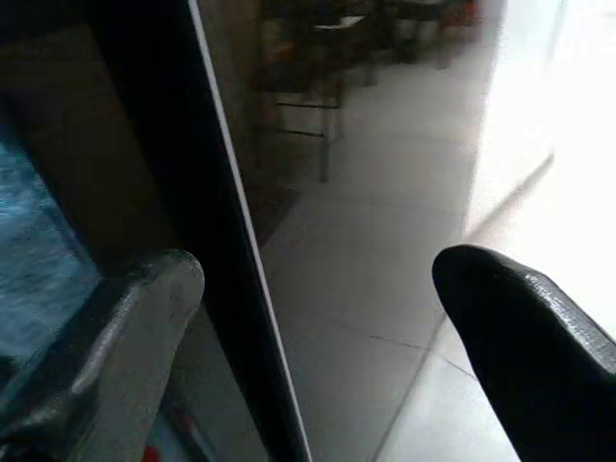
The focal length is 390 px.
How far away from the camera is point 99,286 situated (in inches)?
2.80

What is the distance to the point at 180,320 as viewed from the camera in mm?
90

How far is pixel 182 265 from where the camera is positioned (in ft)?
0.308

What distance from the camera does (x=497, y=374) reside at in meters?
0.077

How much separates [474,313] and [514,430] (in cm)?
2.4

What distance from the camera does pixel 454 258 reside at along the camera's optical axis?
9.8 centimetres

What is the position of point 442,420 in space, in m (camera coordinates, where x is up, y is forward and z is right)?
(-0.395, 0.791, 0.274)

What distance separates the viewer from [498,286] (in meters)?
0.081

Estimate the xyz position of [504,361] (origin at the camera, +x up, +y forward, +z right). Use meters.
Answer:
(-0.026, 0.075, 0.038)

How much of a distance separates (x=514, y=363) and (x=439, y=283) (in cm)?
3.3

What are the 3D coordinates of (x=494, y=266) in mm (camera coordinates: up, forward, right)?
(-8, 83, 40)

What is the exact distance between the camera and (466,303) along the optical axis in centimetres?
9.1

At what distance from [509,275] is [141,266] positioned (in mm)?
75

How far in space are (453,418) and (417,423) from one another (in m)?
0.077

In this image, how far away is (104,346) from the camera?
6.1cm

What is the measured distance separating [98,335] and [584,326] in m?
0.079

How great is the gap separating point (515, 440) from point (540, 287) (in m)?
0.029

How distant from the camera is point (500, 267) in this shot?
8.1cm
